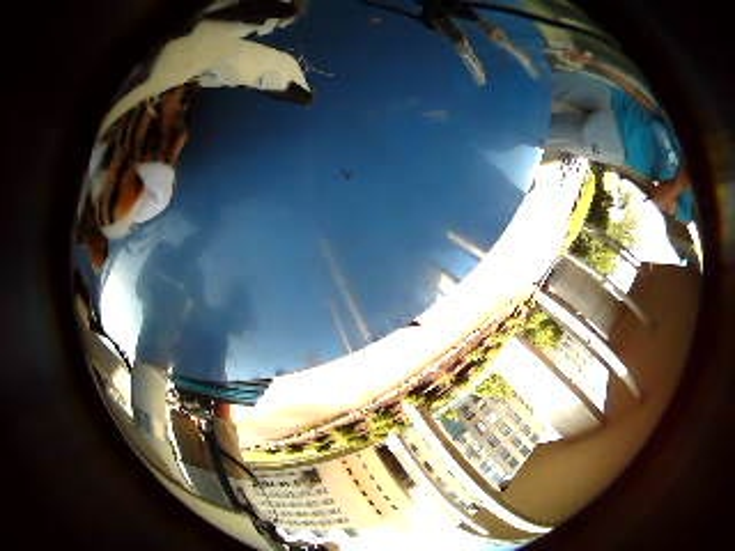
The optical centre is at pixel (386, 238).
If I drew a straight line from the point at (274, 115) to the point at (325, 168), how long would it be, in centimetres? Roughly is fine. 5 cm
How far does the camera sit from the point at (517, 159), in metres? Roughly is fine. 0.21 m
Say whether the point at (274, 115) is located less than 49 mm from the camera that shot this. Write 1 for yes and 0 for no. 0
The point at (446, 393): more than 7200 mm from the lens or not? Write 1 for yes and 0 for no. 0
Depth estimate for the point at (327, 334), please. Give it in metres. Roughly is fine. 0.21 m
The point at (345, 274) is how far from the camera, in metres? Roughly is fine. 0.17 m
